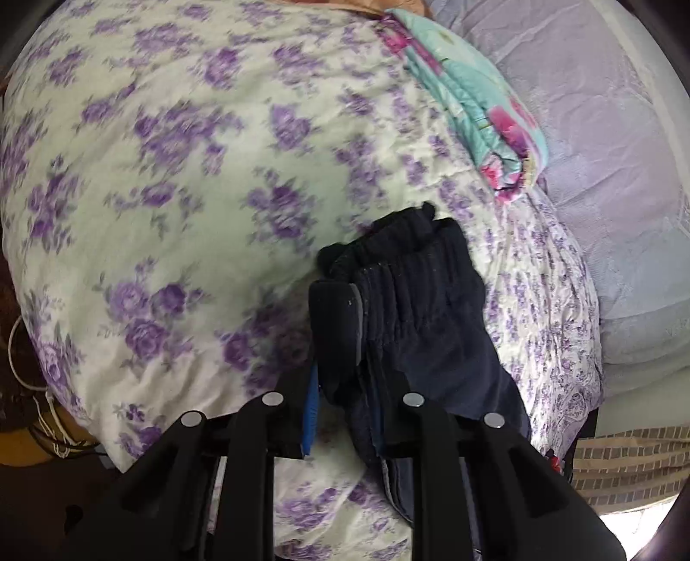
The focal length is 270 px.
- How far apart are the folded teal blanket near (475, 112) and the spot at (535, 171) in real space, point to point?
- 0.165m
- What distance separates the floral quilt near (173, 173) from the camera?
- 0.121m
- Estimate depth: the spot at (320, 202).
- 0.182m
